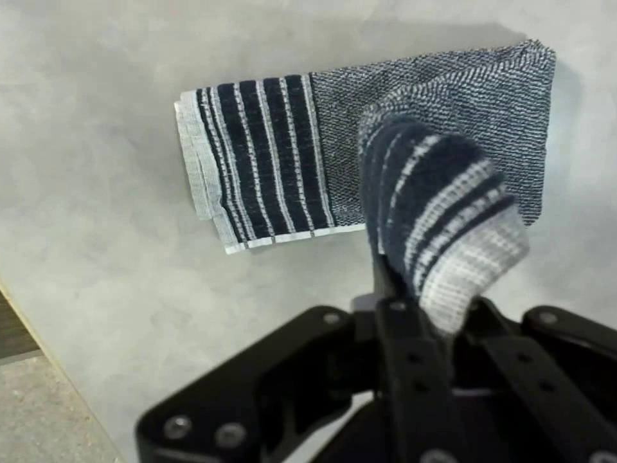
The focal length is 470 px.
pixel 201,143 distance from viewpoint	426 millimetres
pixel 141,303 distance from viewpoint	524 millimetres
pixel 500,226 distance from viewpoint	127 millimetres
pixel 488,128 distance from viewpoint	406 millimetres
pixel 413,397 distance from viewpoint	85 millimetres
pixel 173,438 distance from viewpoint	82 millimetres
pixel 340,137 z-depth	422 millimetres
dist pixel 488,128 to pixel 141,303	397 millimetres
